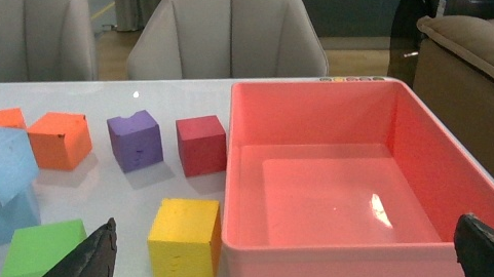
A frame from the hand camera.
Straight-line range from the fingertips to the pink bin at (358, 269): 25 cm.
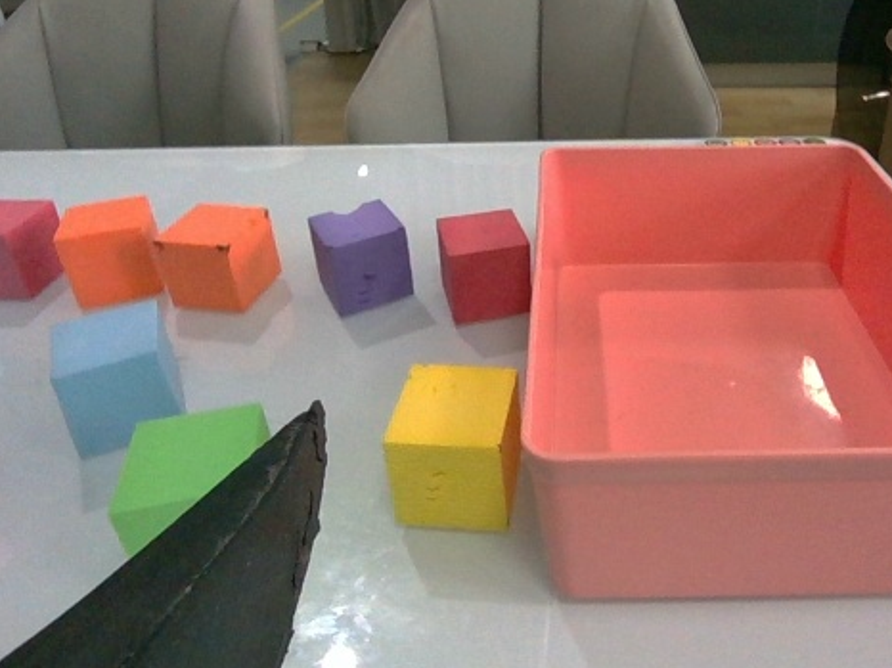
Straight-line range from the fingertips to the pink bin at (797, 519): 26 cm.
